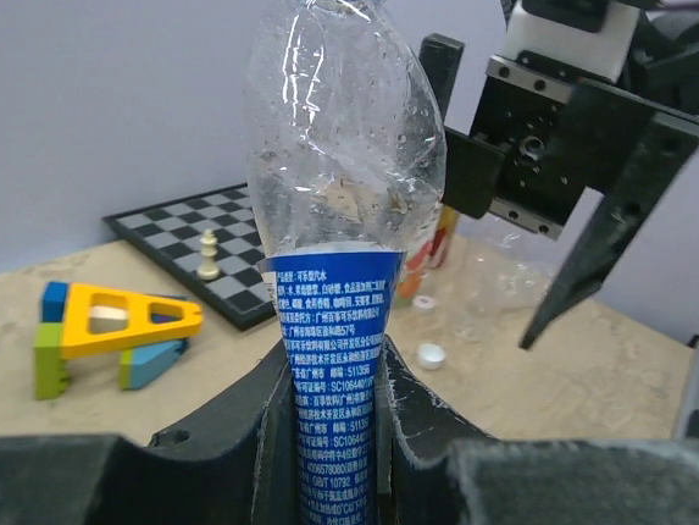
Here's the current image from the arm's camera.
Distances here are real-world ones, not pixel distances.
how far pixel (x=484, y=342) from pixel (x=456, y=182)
Roughly 373 mm.
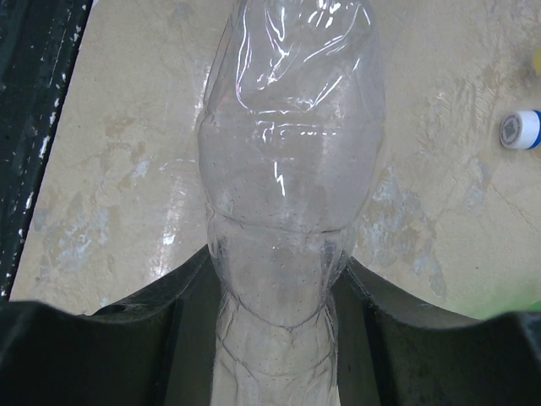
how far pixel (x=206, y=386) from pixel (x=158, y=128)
Roughly 212 mm.
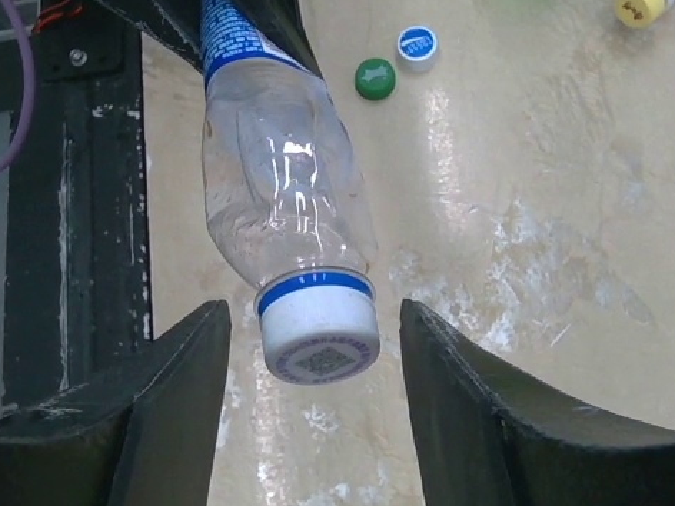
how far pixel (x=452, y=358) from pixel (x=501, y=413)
Roughly 26 mm.
